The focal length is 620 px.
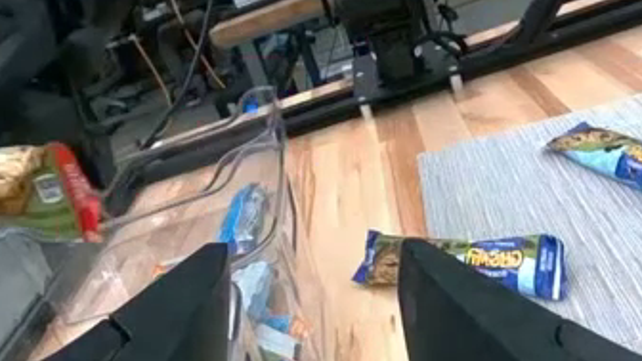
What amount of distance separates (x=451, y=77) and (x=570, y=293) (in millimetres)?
403

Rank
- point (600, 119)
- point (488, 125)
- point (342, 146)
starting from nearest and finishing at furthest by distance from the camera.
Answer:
point (600, 119) < point (488, 125) < point (342, 146)

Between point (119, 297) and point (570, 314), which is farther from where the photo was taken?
point (119, 297)

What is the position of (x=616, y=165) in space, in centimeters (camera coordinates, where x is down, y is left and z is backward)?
(-1.1, -19.7, -43.5)

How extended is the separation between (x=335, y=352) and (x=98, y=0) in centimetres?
23.6

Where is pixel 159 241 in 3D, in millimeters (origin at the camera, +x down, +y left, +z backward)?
(62, 164, -617)

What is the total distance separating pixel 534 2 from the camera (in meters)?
0.716

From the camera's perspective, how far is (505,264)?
0.371 meters

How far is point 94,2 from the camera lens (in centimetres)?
27.0

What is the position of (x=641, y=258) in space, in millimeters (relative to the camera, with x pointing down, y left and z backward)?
(43, -177, -362)

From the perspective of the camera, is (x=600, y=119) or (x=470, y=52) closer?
(x=600, y=119)

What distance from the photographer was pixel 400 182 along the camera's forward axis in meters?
0.551

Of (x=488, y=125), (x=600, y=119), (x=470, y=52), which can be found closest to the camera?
(x=600, y=119)

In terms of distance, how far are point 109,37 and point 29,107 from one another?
0.190 feet

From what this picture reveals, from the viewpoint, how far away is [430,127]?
2.111 ft

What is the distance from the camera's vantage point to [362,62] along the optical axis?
0.781m

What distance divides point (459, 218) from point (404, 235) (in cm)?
4.2

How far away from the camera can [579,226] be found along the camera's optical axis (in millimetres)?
408

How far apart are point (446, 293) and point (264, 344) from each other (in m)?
0.286

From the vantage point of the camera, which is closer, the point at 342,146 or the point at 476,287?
the point at 476,287

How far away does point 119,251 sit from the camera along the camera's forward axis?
0.628 meters

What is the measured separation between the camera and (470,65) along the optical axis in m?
0.728

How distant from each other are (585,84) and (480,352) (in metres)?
0.587
